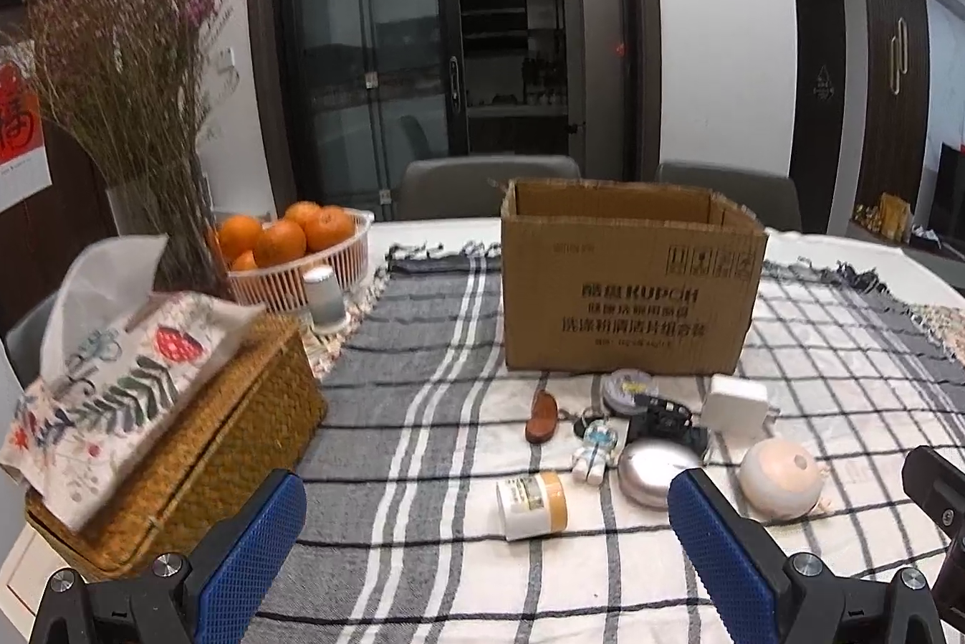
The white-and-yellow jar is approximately 4.1cm in width.
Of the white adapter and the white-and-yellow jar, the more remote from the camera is the white adapter.
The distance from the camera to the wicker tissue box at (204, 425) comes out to 23.8cm.
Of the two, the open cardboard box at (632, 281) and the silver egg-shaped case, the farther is the open cardboard box.
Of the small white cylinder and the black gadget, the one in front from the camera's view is the black gadget.
